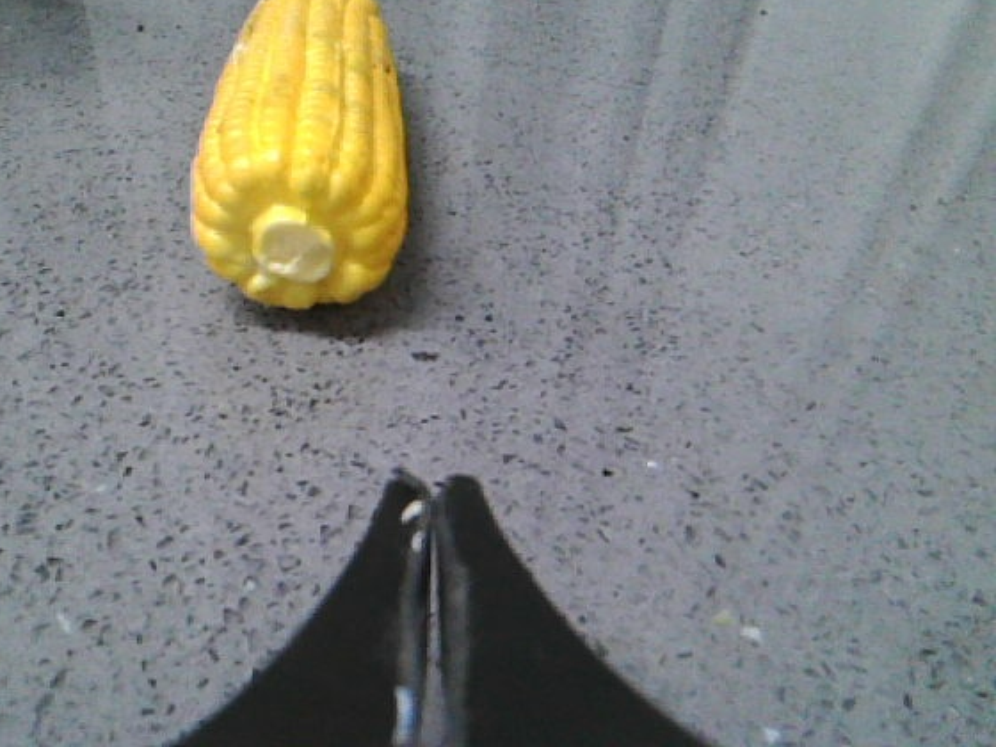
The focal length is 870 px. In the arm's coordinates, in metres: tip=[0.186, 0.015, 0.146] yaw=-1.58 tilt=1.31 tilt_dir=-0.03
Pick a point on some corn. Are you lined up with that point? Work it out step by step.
Corn: pixel (297, 203)
Spot straight below the gripper: (422, 698)
Error right in the picture ≈ -0.028 m
Error up in the picture ≈ 0.085 m
Picture right, in the arm's axes = (cos(yaw), sin(yaw)) = (cos(-1.58), sin(-1.58)) = (-0.009, -1.000)
Picture up, in the arm's axes = (-sin(yaw), cos(yaw)) = (1.000, -0.009)
Move = error right × picture right + error up × picture up = -0.028 × (-0.009, -1.000) + 0.085 × (1.000, -0.009) = (0.085, 0.027) m
New position = tip + move = (0.186, 0.015) + (0.085, 0.027) = (0.271, 0.042) m
Length of the move = √(0.085² + 0.027²) = 0.089 m
Lined up (within 0.02 m)? 0.089 ≥ 0.02, so no
